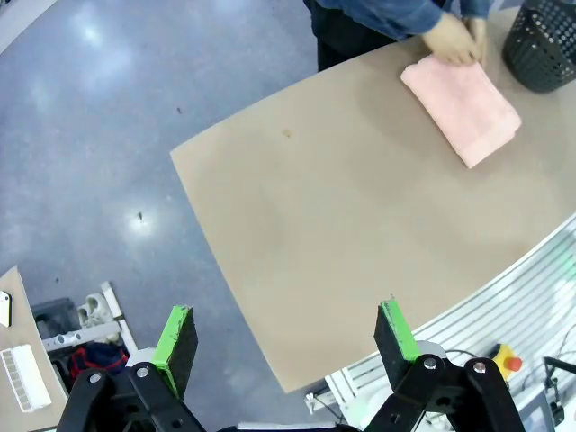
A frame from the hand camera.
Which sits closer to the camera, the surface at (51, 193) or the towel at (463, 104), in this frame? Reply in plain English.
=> Should be the towel at (463, 104).
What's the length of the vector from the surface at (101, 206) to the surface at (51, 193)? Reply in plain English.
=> That's roughly 0.47 m.
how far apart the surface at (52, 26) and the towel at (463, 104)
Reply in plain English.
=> About 3.20 m, straight-line.
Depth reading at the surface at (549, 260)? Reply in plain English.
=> 0.73 m.
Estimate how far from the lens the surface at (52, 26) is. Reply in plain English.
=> 1.98 m.
